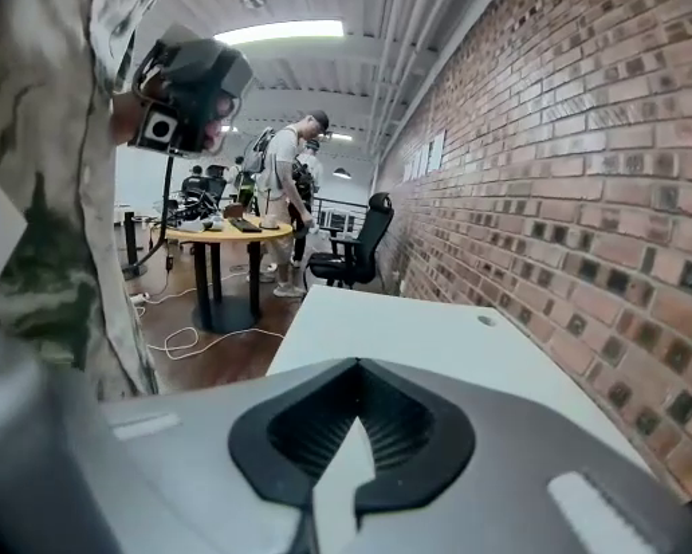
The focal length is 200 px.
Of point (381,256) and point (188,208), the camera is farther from point (381,256).
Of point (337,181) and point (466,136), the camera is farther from point (337,181).
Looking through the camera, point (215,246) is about 57.0 inches away.
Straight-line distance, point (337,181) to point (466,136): 152.2 inches.
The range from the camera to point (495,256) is 23.2 inches.
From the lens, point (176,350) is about 41.2 inches away.
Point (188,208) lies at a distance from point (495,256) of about 56.8 inches.
